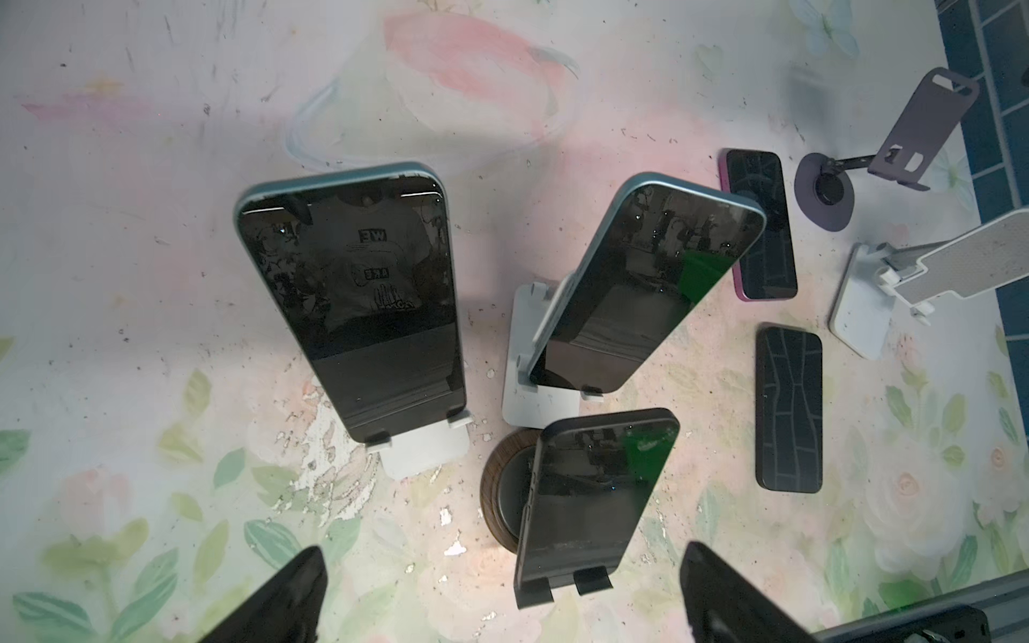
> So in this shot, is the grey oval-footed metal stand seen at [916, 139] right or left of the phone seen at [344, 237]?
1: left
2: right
2
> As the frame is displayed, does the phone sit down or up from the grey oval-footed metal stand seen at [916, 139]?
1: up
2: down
2
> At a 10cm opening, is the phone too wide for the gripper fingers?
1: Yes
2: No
2
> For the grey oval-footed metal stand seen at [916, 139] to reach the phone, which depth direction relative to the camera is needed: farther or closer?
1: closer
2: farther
1
